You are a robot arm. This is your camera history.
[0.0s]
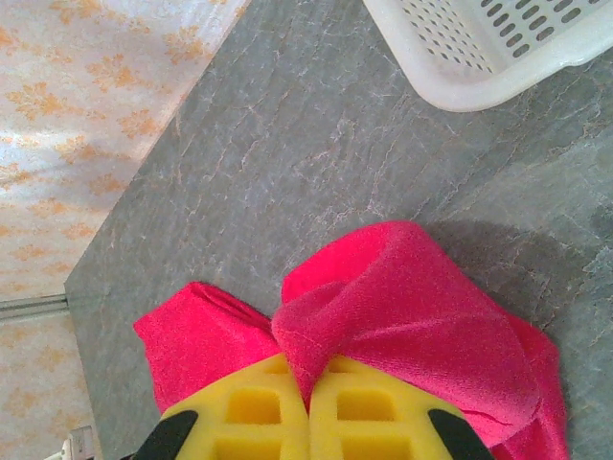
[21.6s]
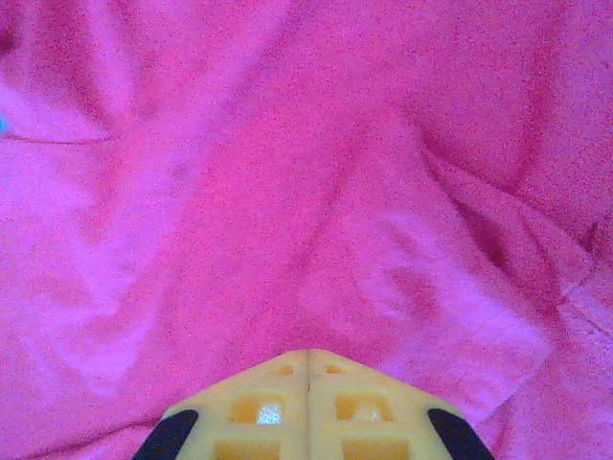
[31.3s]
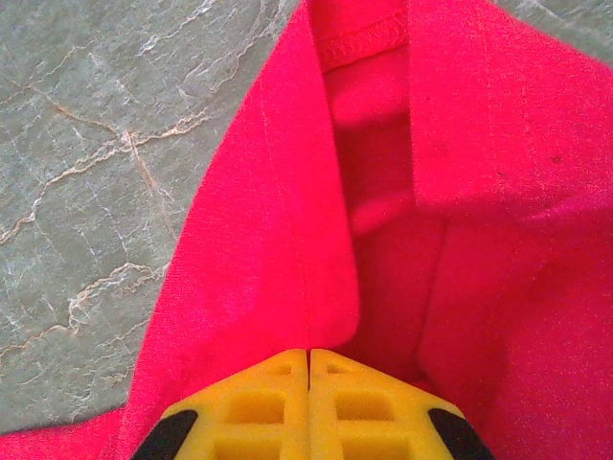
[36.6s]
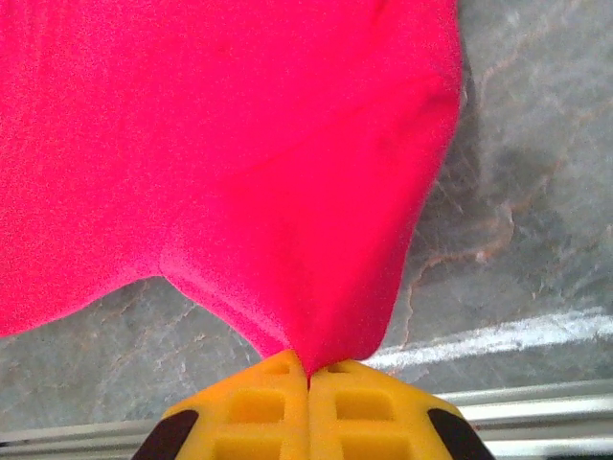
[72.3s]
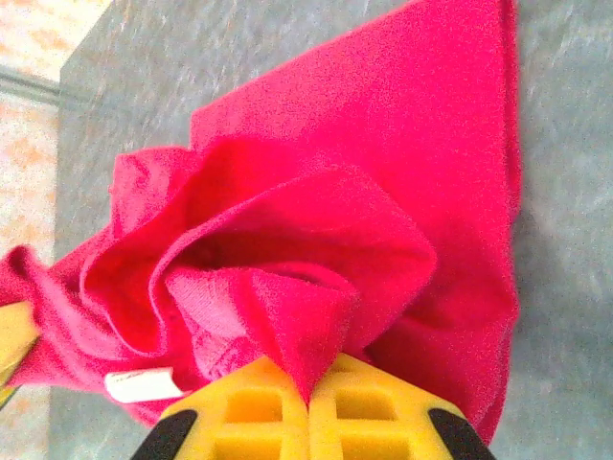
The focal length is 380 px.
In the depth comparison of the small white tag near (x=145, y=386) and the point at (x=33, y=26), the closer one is the small white tag near (x=145, y=386).
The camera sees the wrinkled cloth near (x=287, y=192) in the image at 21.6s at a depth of 6.3 inches.
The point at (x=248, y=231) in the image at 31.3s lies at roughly 4.0 inches from the camera.
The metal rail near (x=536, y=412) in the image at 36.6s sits 7.8 inches from the camera.
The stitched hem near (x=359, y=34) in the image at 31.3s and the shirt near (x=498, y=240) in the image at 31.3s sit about 2.5 inches from each other.
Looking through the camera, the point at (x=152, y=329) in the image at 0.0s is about 22.6 inches away.
